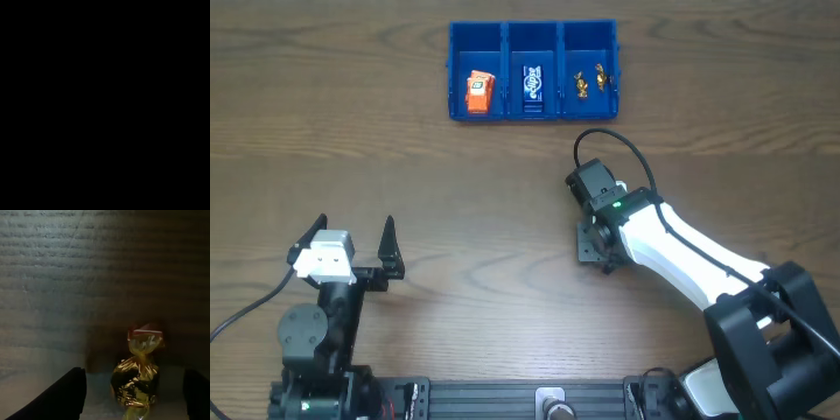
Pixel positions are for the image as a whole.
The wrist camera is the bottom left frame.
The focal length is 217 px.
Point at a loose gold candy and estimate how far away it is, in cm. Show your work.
Position in the image: (137, 380)
Opposite edges: (115, 368), (159, 376)
Apparent size = √((159 − 115)² + (376 − 368)²) = 45 px
Physical size ≈ 2.0 cm
Depth = focal length × physical size / apparent size = 217 × 2.0 / 45 = 9.6 cm
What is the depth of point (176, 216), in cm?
8.1
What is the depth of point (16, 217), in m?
0.079
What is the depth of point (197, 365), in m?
0.100
